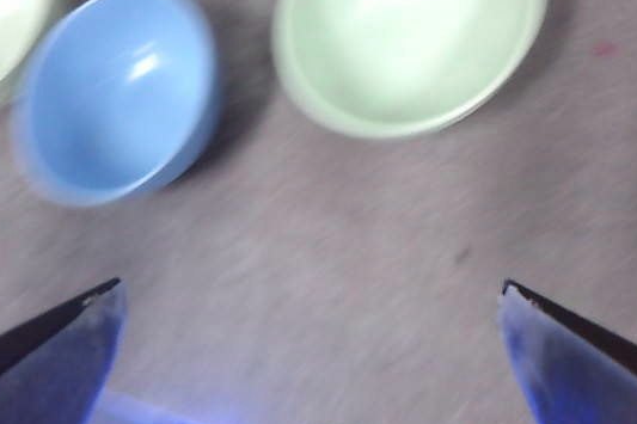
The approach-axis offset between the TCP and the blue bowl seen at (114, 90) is 0.280 meters.
